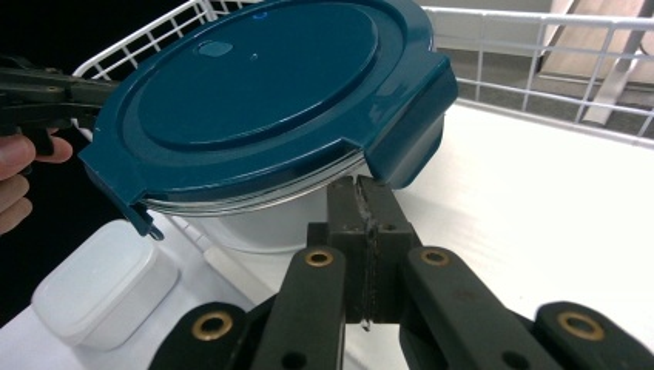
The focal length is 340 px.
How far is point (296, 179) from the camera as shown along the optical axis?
10.8 cm

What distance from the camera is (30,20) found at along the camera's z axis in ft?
2.421

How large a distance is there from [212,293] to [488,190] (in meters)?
0.336

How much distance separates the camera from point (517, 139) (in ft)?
0.561

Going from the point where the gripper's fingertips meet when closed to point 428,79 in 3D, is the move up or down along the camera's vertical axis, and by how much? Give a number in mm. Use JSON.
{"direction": "up", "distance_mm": 46}

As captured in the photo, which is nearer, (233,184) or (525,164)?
(233,184)

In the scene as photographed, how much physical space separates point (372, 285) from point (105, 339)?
39.8 centimetres

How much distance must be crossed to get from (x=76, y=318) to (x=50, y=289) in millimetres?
67

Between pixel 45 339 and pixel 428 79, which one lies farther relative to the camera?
pixel 45 339

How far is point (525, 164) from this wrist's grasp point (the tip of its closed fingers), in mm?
102

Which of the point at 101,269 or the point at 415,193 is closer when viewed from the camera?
the point at 415,193

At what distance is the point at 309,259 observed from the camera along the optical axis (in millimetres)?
73

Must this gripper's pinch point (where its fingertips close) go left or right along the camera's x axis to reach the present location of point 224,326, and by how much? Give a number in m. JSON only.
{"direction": "left", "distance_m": 0.026}

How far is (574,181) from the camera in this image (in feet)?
0.493

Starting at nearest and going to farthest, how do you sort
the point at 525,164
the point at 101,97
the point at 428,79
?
the point at 428,79, the point at 525,164, the point at 101,97

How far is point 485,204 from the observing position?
154mm

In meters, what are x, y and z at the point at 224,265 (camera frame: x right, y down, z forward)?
(-0.120, 0.096, 0.395)

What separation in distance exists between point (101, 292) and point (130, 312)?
1.48 inches

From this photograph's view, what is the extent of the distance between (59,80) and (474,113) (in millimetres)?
244

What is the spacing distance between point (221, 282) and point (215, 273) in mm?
17

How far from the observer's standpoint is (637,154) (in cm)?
14.9

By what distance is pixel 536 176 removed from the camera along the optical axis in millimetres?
156

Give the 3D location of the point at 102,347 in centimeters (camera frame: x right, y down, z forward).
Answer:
(-24.5, 17.8, 36.4)

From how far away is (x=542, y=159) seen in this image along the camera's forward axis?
0.161 meters

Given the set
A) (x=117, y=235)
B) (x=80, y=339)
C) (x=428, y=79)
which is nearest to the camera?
(x=428, y=79)

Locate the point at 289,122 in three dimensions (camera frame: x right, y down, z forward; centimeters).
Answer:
(-1.4, -2.3, 12.4)

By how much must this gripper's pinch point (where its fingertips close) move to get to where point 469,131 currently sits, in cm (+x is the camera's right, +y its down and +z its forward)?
(6.9, -3.5, 7.0)
